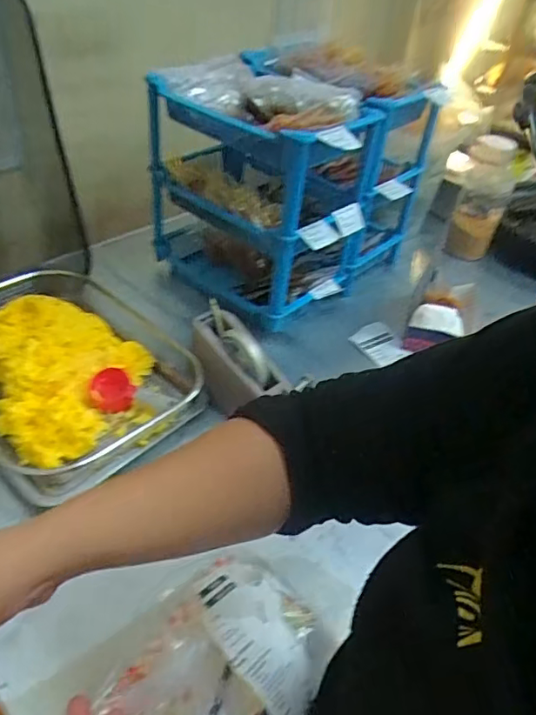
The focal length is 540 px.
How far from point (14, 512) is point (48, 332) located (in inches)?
10.34

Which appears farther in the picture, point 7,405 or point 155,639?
point 7,405

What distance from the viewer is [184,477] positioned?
370mm

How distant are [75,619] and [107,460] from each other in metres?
0.18

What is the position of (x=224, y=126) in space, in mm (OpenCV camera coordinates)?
(-63, -333, 770)

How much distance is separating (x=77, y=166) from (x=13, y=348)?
2.277ft

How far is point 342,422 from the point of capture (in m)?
0.39

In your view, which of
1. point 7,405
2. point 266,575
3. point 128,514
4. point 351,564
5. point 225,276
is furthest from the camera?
point 225,276

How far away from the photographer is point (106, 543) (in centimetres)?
35.0

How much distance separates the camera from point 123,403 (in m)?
0.72

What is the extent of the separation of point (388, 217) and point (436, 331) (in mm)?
285

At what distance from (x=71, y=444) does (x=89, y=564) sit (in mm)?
320

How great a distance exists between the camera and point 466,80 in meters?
1.60

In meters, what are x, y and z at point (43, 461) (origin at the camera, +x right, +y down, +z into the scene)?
(-0.267, 0.124, 0.638)

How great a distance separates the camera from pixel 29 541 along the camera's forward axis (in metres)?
0.33

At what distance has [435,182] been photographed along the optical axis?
3.673ft

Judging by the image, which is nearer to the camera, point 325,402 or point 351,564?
point 325,402

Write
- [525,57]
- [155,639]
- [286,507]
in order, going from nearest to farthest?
[286,507] < [155,639] < [525,57]

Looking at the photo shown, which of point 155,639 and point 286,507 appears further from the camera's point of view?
point 155,639

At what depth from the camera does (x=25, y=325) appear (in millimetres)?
766

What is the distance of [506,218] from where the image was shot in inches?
46.15

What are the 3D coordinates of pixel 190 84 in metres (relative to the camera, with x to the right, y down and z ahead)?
(-0.123, -0.429, 0.842)

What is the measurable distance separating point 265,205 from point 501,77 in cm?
110.7
